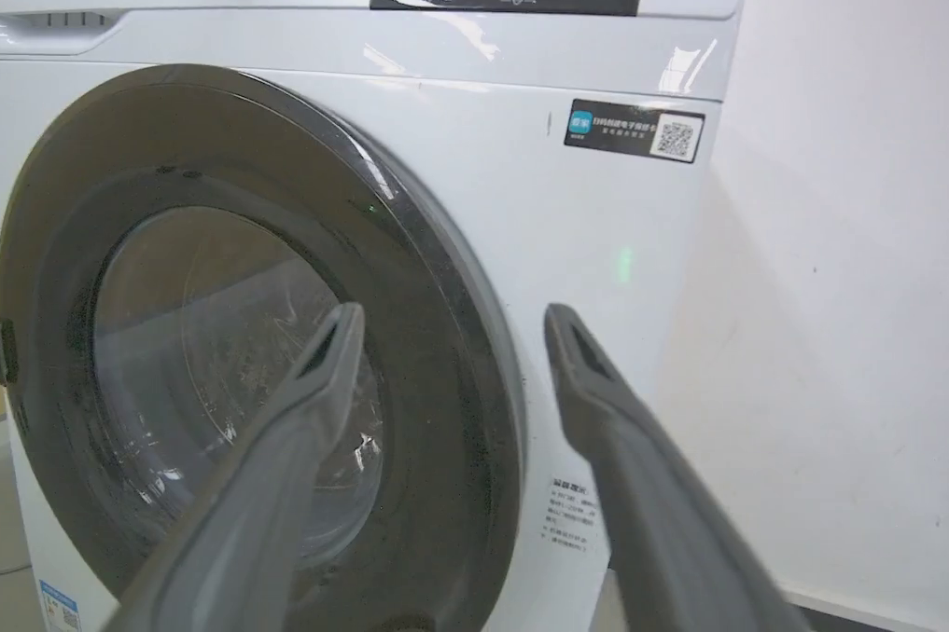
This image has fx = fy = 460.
Q1. Reading the image from right to left, which do you come to first, the black label near (636, 130) or the door near (204, 334)?
1: the door
2: the black label
A1. 2

Q2. If the photo were cut along a vertical line running between the door near (204, 334) and the black label near (636, 130), which piece would hold the black label near (636, 130), the right or left one?
1: right
2: left
A2. 1

Q3. Suppose a lens blur is added that grows stronger with distance from the camera. Which of the black label near (636, 130) or the door near (204, 334) would be more blurred?
1: the door
2: the black label
A3. 1

Q4. If a photographer sorted just the door near (204, 334) and the black label near (636, 130) into near and far layers, would the black label near (636, 130) go in the foreground or the background?
1: the foreground
2: the background
A4. 1

Q5. A scan reads the image's pixels row by row starting from the top. Which does it reach first, the door near (204, 334) or the black label near (636, 130)?
1: the door
2: the black label
A5. 2

